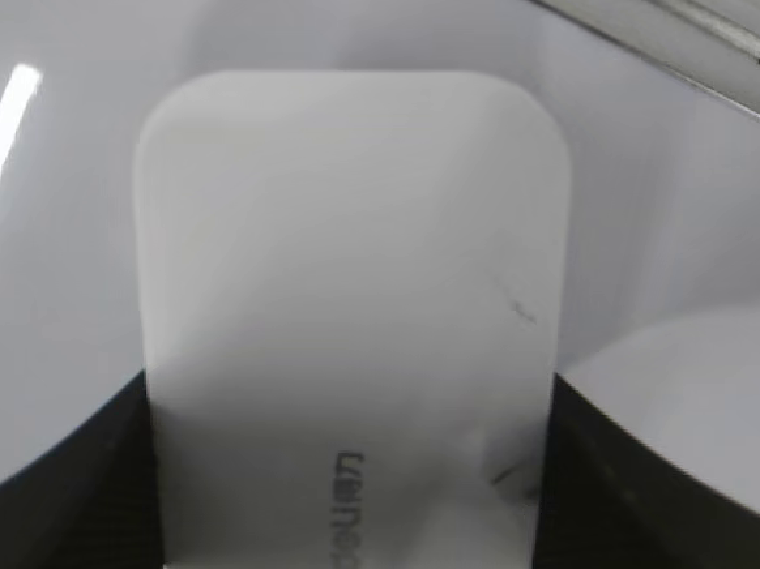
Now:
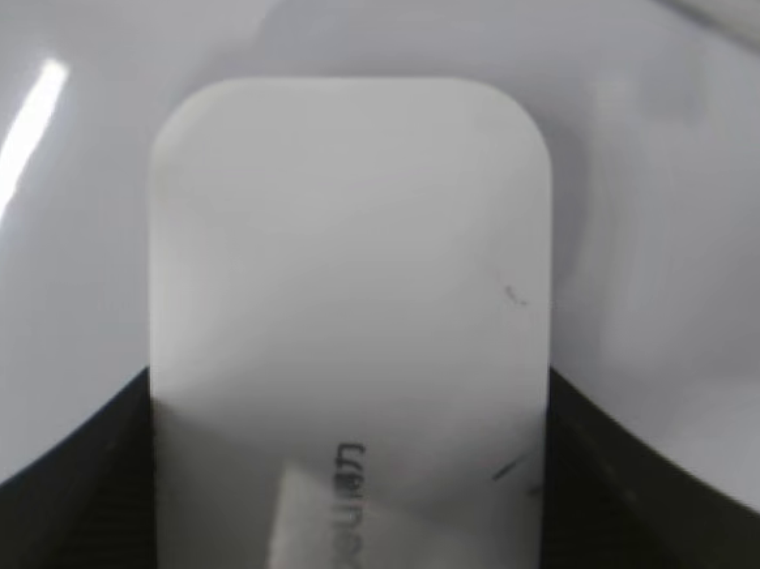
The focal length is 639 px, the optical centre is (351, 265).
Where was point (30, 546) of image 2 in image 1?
on the gripper
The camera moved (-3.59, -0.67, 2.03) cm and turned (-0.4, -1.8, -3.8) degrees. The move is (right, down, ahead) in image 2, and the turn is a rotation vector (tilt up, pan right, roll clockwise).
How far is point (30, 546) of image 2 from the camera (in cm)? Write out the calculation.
In image 1: it moves with the camera, so can't triangulate
Depth by eye ≈ 6.7 cm
